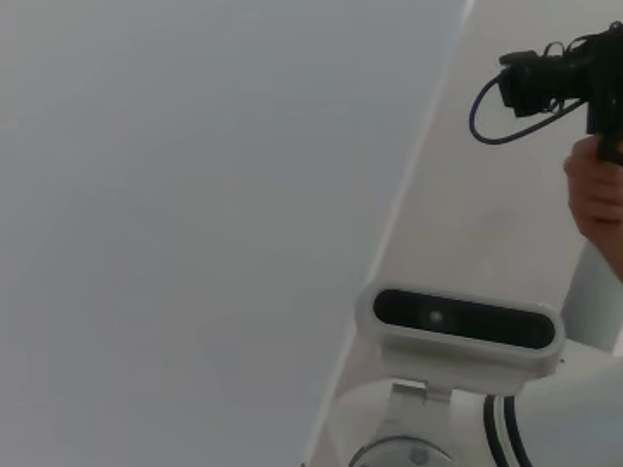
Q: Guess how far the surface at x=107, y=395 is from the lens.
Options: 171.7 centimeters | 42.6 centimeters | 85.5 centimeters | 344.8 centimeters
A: 85.5 centimeters
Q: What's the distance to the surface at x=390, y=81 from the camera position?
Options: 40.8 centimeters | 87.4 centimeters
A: 87.4 centimeters
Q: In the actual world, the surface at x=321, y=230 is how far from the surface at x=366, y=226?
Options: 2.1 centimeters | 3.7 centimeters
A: 3.7 centimeters
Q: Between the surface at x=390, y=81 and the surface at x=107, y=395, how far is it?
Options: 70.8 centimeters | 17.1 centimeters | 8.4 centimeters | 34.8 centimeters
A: 34.8 centimeters
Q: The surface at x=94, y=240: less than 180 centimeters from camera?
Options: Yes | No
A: Yes
